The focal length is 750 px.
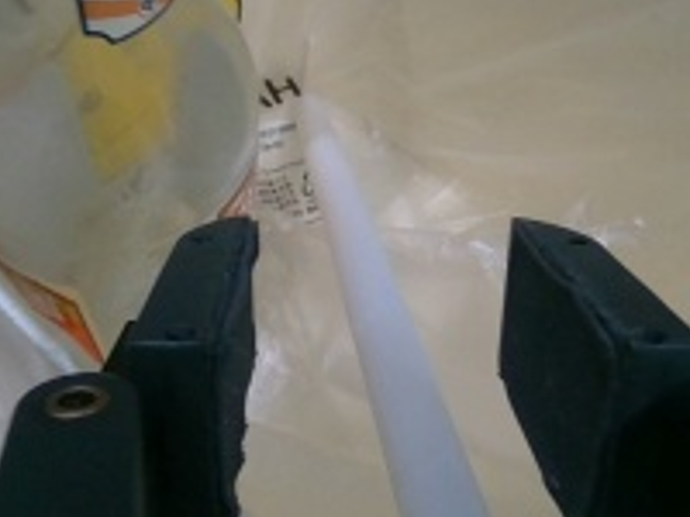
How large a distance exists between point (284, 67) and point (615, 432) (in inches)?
8.47

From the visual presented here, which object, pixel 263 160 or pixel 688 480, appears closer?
pixel 688 480

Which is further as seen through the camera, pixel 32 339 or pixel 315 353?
pixel 315 353

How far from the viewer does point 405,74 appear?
0.253 m

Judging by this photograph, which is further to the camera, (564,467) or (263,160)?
(263,160)

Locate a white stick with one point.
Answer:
(398, 387)

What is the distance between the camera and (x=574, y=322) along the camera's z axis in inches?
3.35

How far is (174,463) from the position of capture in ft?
0.253

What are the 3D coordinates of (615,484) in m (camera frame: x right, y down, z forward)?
(0.028, 0.024, 0.079)

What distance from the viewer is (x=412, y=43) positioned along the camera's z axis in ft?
0.792

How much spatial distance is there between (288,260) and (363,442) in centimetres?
6.5

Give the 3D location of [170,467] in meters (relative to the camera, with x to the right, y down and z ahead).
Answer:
(-0.018, 0.022, 0.077)

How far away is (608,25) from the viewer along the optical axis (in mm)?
189

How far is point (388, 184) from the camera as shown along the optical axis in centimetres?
27.7

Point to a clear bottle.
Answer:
(87, 91)

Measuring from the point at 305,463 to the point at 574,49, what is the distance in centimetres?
14.4

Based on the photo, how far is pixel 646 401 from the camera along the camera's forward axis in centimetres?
7.6

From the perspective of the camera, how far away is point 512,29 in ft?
0.691
